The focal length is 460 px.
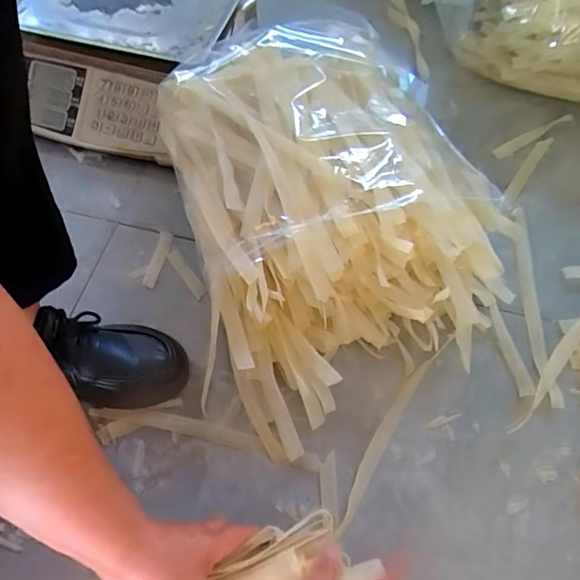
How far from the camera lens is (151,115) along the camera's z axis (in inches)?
25.44

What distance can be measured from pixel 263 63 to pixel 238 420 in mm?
421

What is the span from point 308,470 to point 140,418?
195 millimetres

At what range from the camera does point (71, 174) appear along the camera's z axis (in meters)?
0.684

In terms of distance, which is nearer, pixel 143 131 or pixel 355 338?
pixel 355 338

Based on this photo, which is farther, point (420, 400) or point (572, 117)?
point (572, 117)

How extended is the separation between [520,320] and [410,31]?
56.0 cm

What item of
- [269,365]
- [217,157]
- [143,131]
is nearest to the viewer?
[269,365]

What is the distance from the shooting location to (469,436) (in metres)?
0.514

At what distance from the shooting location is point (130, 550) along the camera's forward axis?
0.323 meters

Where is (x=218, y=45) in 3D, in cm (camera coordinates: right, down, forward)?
(-9.4, -32.3, 61.5)

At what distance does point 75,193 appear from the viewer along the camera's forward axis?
670mm

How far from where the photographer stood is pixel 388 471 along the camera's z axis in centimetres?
49.3

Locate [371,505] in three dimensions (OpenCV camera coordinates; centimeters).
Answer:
(8.6, 22.6, 47.8)

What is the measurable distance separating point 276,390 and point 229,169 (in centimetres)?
25.0

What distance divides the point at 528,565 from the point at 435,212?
1.205ft

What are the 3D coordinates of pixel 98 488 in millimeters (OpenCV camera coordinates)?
(-130, 135, 311)

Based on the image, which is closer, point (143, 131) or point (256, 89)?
point (256, 89)

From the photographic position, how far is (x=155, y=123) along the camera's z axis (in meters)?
0.644

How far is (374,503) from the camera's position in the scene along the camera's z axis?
0.479m

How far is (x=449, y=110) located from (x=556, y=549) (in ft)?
2.191

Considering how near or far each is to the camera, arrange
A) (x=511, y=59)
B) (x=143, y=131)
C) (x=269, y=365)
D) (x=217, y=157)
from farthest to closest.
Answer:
1. (x=511, y=59)
2. (x=143, y=131)
3. (x=217, y=157)
4. (x=269, y=365)

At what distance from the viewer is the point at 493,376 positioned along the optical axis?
54.5 cm
